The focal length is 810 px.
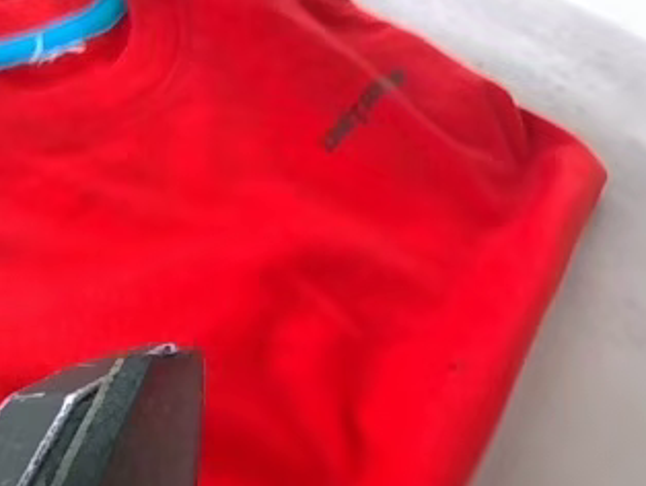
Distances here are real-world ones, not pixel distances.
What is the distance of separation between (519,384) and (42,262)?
4.99 inches

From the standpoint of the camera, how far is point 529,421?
0.690 ft

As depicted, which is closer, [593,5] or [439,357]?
[439,357]

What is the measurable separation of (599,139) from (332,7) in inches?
5.10

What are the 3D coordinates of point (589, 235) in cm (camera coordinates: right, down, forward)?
(9.8, -0.3, 29.4)

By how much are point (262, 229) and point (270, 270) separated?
1.7 cm

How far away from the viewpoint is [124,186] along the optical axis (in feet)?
0.72

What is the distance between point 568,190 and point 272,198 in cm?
10.7

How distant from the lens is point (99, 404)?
7.2cm

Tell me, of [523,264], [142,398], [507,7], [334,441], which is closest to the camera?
[142,398]

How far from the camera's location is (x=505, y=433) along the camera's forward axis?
204 mm

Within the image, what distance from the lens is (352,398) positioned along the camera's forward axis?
7.40 inches

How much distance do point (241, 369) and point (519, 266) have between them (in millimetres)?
96

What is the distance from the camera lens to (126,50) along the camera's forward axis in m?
0.27

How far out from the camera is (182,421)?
88 mm

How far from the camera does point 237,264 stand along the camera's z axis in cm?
20.5

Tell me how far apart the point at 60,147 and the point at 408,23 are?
20.2cm

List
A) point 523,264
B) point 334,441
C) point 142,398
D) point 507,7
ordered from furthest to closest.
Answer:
point 507,7, point 523,264, point 334,441, point 142,398

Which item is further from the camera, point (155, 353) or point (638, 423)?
point (638, 423)

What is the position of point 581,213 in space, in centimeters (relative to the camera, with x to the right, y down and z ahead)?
(8.9, -1.0, 27.7)

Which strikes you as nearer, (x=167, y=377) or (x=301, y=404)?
(x=167, y=377)

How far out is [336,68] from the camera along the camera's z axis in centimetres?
28.1

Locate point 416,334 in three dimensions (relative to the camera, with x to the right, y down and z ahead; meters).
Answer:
(0.025, 0.024, 0.211)
